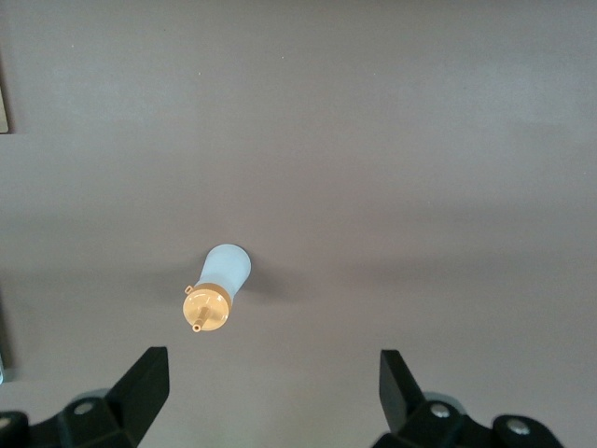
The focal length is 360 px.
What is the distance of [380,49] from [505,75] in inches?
7.24

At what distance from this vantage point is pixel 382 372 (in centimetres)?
13.9

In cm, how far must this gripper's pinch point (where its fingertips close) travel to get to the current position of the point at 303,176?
39.8

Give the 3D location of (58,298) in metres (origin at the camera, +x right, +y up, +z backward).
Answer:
(-0.392, -0.117, -0.577)

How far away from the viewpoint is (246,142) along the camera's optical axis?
0.526m

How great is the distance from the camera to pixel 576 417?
2.115 feet

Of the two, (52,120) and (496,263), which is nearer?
(52,120)

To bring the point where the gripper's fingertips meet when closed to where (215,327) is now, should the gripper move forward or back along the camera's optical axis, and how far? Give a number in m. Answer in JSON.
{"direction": "forward", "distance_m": 0.255}

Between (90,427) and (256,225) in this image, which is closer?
(90,427)

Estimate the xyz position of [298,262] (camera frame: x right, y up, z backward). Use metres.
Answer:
(-0.004, -0.058, -0.570)

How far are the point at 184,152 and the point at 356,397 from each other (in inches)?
19.61

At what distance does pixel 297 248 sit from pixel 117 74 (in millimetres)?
359

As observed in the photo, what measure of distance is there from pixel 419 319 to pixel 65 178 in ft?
1.952

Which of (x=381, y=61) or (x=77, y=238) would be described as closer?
(x=381, y=61)

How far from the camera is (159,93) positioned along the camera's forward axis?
0.509 metres

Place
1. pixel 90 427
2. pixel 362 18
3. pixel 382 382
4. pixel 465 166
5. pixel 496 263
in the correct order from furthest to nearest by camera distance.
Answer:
pixel 496 263
pixel 465 166
pixel 362 18
pixel 382 382
pixel 90 427

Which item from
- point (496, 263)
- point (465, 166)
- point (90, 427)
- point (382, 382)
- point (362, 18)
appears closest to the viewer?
point (90, 427)

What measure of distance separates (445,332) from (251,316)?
325 mm

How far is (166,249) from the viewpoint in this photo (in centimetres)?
56.2

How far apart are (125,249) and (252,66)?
0.336 metres

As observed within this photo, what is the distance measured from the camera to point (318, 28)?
19.40 inches

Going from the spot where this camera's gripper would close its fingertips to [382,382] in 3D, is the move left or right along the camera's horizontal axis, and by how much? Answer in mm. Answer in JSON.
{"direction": "right", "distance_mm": 43}

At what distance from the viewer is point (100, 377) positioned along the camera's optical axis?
61.2cm

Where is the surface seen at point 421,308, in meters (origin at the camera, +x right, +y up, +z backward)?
(0.197, -0.136, -0.591)

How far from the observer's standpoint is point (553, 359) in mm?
617

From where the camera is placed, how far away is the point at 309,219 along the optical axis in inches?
21.81

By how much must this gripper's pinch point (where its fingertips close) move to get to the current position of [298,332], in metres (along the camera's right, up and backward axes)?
(0.008, -0.118, -0.434)
